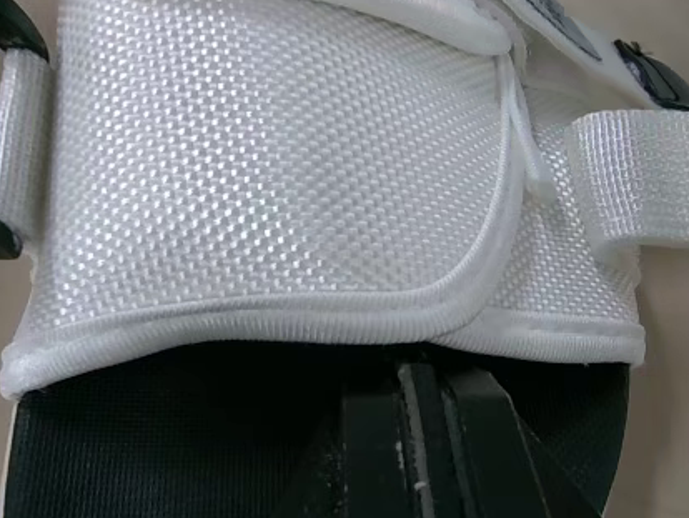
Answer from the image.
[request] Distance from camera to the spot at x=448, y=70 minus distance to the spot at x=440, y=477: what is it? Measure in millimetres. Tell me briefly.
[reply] Roughly 47 mm farther from the camera.
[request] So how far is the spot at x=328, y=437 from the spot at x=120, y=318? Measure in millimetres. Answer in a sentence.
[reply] They're about 29 mm apart.
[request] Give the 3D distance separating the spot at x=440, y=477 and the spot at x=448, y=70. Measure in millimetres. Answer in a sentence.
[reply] I'd say 70 mm.
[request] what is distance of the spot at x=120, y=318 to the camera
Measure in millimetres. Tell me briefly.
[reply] Somewhere near 78 mm.
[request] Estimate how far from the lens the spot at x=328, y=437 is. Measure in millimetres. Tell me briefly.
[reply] Roughly 71 mm from the viewpoint.
